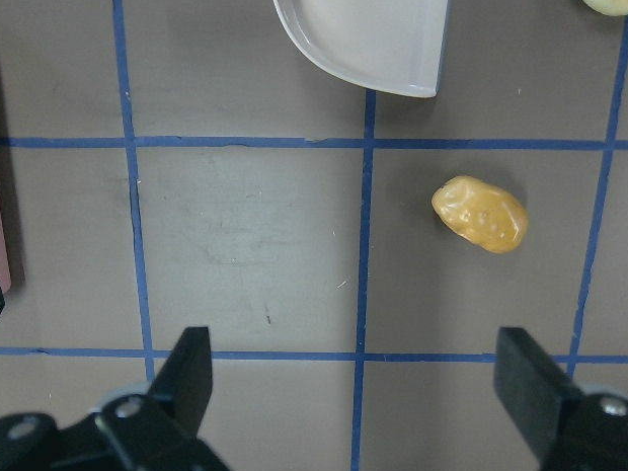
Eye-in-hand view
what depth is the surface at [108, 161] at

46.1 cm

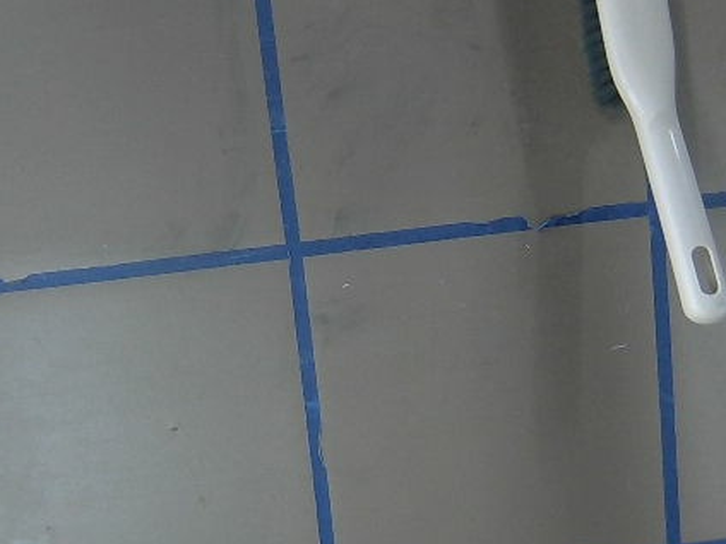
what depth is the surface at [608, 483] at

54.4 cm

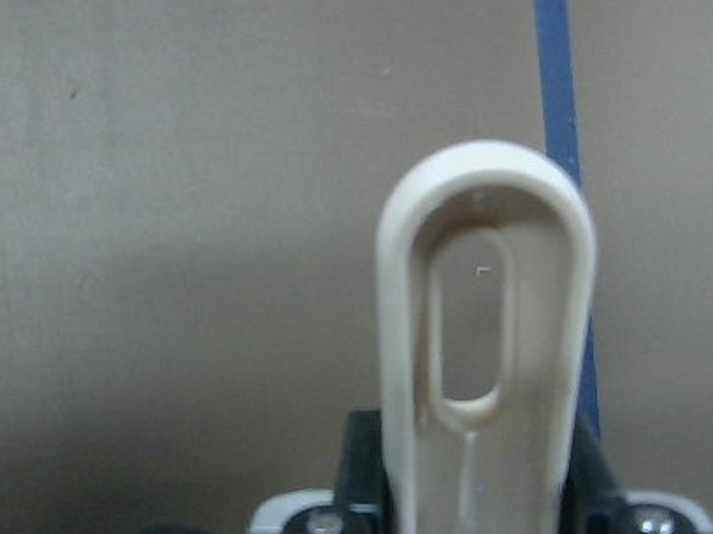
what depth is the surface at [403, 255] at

12.5 cm

